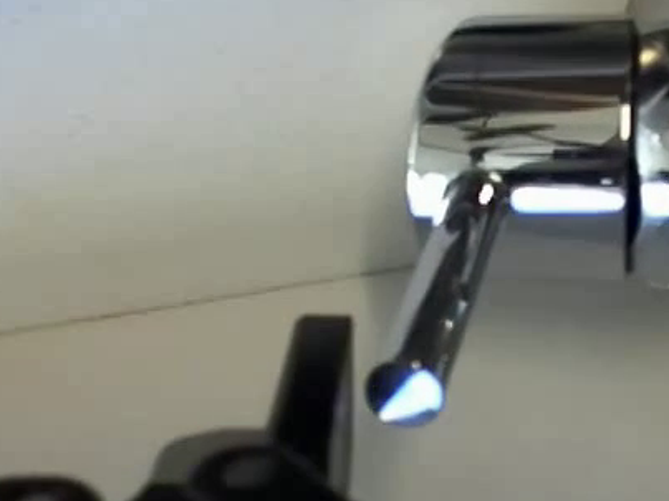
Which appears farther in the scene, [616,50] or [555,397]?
[555,397]

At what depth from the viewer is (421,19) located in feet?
0.83

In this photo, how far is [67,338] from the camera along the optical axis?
25.8 centimetres

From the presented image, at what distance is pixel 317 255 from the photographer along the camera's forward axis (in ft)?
0.90

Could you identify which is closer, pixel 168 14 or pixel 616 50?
pixel 616 50

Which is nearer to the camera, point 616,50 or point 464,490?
point 616,50

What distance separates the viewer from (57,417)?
237 mm

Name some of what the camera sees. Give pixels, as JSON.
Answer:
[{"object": "faucet handle", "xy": [439, 316]}]

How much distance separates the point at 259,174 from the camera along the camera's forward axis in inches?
10.18

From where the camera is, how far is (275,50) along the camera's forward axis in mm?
245

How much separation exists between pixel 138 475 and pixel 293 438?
10.4 centimetres

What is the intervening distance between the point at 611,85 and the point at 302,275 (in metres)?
0.10

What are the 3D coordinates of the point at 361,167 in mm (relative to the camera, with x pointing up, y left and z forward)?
(18, -6, 266)

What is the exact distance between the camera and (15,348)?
0.834ft

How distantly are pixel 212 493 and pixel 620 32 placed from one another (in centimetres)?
12.6

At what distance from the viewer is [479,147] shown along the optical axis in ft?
0.65

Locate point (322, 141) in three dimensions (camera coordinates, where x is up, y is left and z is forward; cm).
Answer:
(2.3, 0.2, 25.9)

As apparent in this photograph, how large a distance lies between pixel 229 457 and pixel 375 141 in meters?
0.15
